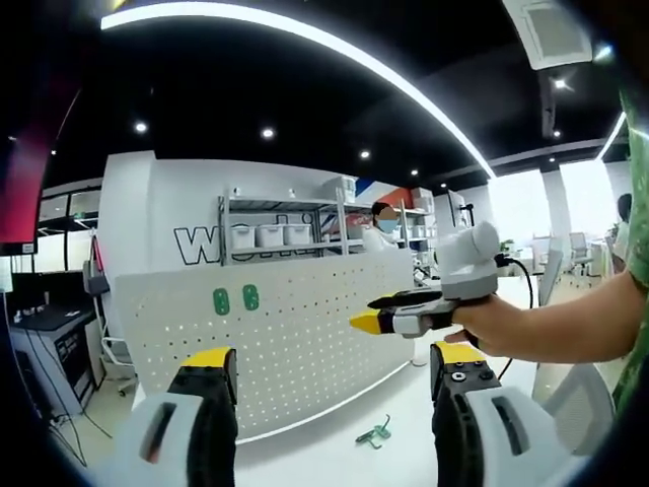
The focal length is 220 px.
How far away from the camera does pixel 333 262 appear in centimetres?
44.4

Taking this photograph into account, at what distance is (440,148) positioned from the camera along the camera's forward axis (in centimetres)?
353.3

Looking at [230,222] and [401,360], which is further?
[230,222]

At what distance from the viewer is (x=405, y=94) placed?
163.0 centimetres

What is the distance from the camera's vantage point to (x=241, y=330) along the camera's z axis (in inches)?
12.78

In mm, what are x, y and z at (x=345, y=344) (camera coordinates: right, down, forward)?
(35, 216, 449)

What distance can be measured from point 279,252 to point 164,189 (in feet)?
5.945

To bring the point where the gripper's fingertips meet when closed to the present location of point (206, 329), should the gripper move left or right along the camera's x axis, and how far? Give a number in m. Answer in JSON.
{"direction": "left", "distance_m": 0.198}

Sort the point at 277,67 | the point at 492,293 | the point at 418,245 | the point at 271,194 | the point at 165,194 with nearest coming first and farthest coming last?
the point at 492,293, the point at 277,67, the point at 165,194, the point at 271,194, the point at 418,245

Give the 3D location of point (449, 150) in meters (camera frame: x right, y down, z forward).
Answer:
(2.493, -2.033, 3.621)

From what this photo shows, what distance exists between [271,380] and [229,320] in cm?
14.6

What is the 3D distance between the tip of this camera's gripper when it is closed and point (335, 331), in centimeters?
33.6

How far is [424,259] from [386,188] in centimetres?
175.8

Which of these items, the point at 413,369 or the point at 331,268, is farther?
the point at 413,369

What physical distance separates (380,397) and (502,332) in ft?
1.367

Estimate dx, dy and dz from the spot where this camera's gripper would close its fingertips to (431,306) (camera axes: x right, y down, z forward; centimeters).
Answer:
(10.9, 1.1, 7.8)

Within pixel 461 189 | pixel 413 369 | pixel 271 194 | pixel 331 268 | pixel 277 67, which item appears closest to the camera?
pixel 331 268

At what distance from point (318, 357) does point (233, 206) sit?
2.264 meters

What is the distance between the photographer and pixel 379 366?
511 mm

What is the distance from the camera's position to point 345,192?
10.037 ft

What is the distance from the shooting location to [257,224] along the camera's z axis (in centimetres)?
276.5

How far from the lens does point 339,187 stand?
10.031 ft

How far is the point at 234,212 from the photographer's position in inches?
101.19

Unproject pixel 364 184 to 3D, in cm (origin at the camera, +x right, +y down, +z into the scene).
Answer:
(68.7, -127.2, 407.9)

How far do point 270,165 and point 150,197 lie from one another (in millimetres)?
1784

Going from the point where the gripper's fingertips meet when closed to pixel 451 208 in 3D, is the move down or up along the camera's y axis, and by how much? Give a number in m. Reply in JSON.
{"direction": "up", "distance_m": 0.435}

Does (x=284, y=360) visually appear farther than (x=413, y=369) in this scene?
No
